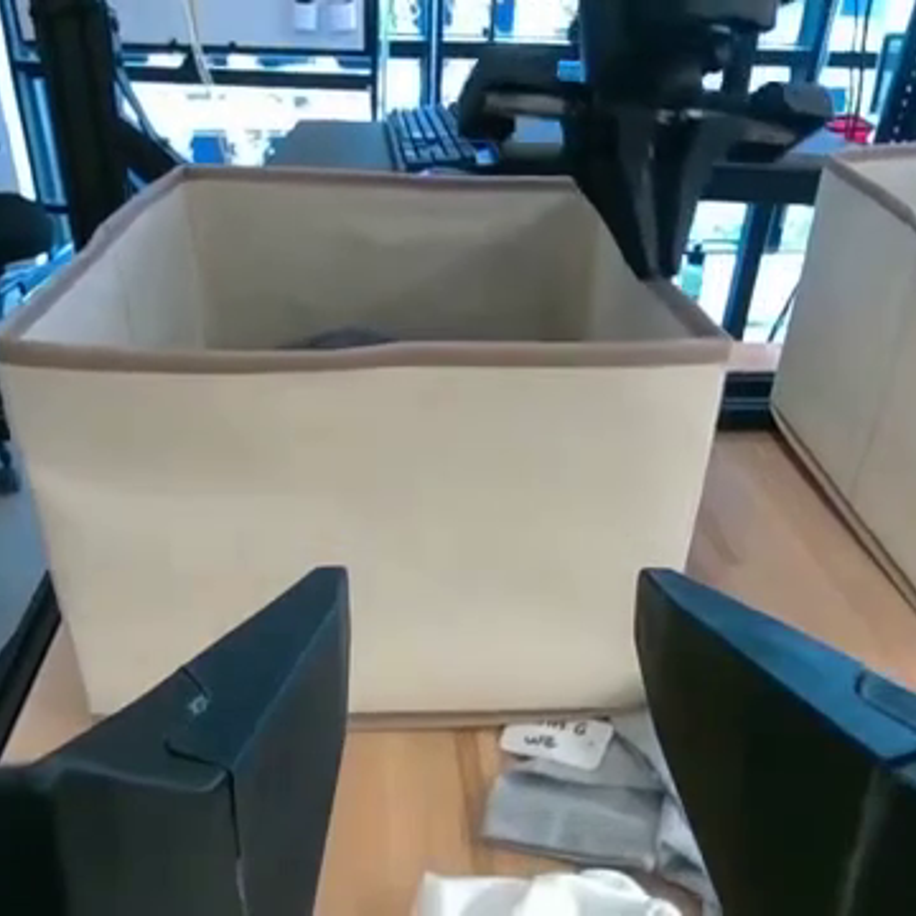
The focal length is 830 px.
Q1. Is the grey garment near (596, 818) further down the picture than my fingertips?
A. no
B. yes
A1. B

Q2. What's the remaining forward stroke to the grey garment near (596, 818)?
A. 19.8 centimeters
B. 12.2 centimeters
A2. A

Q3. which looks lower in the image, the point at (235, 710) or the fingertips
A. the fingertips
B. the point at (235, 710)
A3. B

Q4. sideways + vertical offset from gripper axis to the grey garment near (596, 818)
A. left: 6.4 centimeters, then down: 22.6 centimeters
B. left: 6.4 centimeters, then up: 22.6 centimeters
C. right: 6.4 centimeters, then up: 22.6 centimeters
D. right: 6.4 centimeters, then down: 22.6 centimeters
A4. D

